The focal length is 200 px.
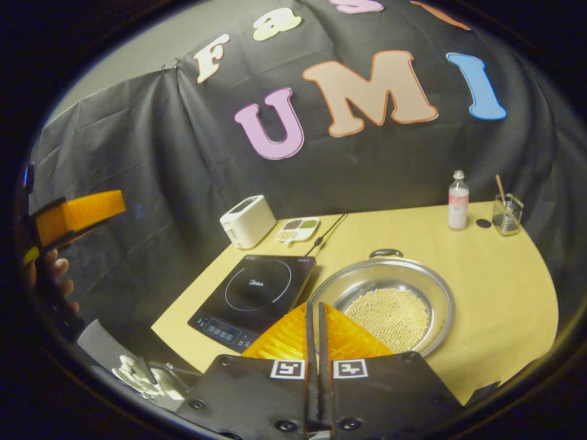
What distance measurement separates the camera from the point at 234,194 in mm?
884

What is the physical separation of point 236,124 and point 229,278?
645 mm

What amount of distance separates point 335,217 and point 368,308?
0.480 m

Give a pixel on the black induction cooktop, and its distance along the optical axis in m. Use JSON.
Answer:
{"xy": [254, 293], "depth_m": 0.432}

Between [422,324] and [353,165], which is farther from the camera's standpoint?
[353,165]

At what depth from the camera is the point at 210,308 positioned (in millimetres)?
420

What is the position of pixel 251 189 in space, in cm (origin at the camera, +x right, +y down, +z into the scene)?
(-19.1, -15.3, 84.9)

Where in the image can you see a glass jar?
(506, 214)

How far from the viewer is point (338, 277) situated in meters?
0.379

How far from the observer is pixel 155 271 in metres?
0.798

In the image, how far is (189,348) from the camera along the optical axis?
360mm

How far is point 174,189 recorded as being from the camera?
0.814 metres

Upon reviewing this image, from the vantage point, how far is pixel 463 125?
0.372 meters

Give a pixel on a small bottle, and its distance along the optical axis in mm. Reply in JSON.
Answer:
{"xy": [458, 201], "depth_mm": 396}

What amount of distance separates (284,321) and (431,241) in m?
0.523

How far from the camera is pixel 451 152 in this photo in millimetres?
448

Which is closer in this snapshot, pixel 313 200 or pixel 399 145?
pixel 399 145

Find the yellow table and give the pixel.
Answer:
(496, 293)

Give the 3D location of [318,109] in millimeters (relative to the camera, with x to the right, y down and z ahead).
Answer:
(76, -429, 565)

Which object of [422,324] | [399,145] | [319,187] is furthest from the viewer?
[319,187]

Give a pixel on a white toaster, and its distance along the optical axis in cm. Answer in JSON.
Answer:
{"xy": [246, 220], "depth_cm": 73.4}

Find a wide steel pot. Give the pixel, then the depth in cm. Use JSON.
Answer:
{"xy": [349, 286], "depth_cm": 38.2}

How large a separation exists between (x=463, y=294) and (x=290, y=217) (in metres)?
0.736
